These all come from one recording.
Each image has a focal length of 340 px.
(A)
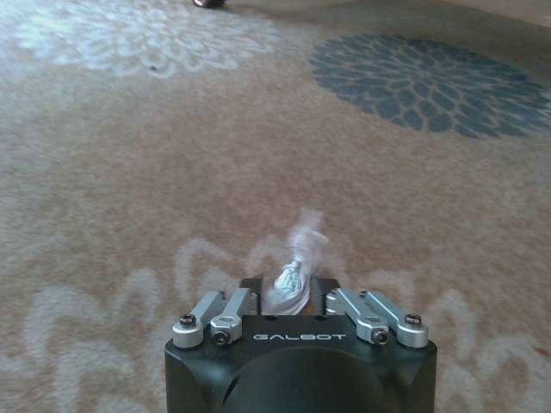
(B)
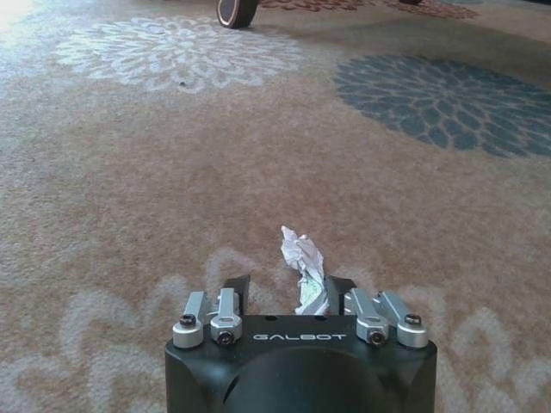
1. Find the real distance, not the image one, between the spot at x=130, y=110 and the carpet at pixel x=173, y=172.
Around 0.153 meters.
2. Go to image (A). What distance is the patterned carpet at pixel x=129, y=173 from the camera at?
0.314 meters, roughly.
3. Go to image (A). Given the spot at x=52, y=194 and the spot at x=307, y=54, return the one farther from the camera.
The more distant is the spot at x=307, y=54.
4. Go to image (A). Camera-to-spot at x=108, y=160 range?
Roughly 0.326 meters from the viewpoint.
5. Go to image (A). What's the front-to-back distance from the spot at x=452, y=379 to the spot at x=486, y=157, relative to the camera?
About 0.175 meters.
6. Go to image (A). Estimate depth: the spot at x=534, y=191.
Roughly 0.336 meters from the viewpoint.
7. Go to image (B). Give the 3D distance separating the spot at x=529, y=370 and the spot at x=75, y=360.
That's roughly 0.276 meters.
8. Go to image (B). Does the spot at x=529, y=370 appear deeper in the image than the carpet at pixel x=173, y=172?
Nope
